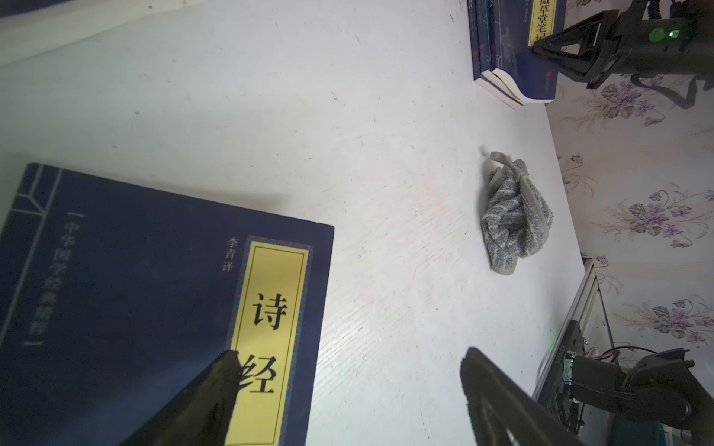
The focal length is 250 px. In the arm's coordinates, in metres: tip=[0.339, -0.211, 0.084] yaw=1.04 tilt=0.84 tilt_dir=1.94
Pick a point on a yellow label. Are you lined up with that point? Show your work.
Yellow label: pixel (273, 281)
Going straight down, the gripper lands at: (302, 332)
Gap right in the picture ≈ -0.015 m
Gap up in the picture ≈ 0.025 m
Picture right, in the arm's axes = (cos(yaw), sin(yaw)) = (cos(1.04), sin(1.04)) = (0.506, 0.862)
Picture up, in the arm's axes = (-sin(yaw), cos(yaw)) = (-0.862, 0.506)
Move = gap right * picture right + gap up * picture up = -0.015 * (0.506, 0.862) + 0.025 * (-0.862, 0.506) = (-0.029, 0.000) m
New position = tip + move = (0.339, -0.211) + (-0.029, 0.000) = (0.310, -0.211) m
Distance to move = sqrt((-0.029)^2 + 0.000^2) = 0.029 m
Lined up (within 0.02 m)? 0.029 >= 0.02, so no
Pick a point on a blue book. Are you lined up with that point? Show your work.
Blue book: pixel (147, 279)
Going straight down, the gripper lands at: (302, 332)
Gap right in the picture ≈ -0.069 m
Gap up in the picture ≈ 0.027 m
Picture right, in the arm's axes = (cos(yaw), sin(yaw)) = (cos(1.04), sin(1.04)) = (0.506, 0.862)
Picture up, in the arm's axes = (-sin(yaw), cos(yaw)) = (-0.862, 0.506)
Move = gap right * picture right + gap up * picture up = -0.069 * (0.506, 0.862) + 0.027 * (-0.862, 0.506) = (-0.058, -0.046) m
New position = tip + move = (0.339, -0.211) + (-0.058, -0.046) = (0.281, -0.257) m
Distance to move = sqrt((-0.058)^2 + (-0.046)^2) = 0.074 m
Lined up (within 0.02 m)? 0.074 >= 0.02, so no
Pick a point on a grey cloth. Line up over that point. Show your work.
Grey cloth: pixel (517, 220)
Going straight down, the gripper lands at: (302, 332)
Gap right in the picture ≈ 0.276 m
Gap up in the picture ≈ 0.081 m
Picture right, in the arm's axes = (cos(yaw), sin(yaw)) = (cos(1.04), sin(1.04)) = (0.506, 0.862)
Picture up, in the arm's axes = (-sin(yaw), cos(yaw)) = (-0.862, 0.506)
Move = gap right * picture right + gap up * picture up = 0.276 * (0.506, 0.862) + 0.081 * (-0.862, 0.506) = (0.070, 0.279) m
New position = tip + move = (0.339, -0.211) + (0.070, 0.279) = (0.409, 0.068) m
Distance to move = sqrt(0.070^2 + 0.279^2) = 0.288 m
Lined up already (within 0.02 m)? 0.288 >= 0.02, so no
